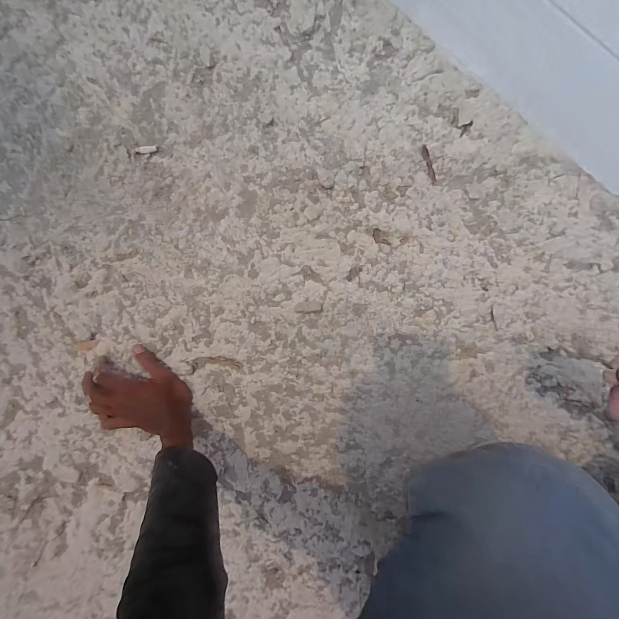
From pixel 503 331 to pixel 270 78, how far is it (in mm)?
487

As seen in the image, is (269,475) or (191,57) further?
(269,475)

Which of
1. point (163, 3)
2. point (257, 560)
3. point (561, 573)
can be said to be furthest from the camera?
point (257, 560)

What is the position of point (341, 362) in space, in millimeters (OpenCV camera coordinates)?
(49, 82, 531)

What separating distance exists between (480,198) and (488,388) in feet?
0.920

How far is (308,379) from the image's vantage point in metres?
0.537

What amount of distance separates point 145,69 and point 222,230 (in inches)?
9.70

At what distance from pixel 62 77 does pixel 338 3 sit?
0.410 m

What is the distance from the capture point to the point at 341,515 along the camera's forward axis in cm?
55.5

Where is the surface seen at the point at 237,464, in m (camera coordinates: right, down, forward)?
(-0.117, 0.252, 0.561)

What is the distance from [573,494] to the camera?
193 mm

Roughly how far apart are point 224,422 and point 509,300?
472 mm

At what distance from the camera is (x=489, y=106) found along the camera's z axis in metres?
0.467

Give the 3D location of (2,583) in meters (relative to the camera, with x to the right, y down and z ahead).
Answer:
(-0.529, 0.472, 0.594)

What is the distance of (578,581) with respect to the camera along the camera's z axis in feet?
0.557

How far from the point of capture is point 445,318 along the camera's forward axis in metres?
0.508

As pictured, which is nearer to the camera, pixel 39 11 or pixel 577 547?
pixel 577 547

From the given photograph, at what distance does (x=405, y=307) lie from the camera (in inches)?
20.18

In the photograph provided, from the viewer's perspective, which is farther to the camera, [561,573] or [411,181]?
[411,181]

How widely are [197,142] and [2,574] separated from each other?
790 mm

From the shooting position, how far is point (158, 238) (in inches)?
20.66

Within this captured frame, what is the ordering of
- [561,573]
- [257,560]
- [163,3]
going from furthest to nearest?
[257,560] > [163,3] > [561,573]

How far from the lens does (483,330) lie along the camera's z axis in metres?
0.505
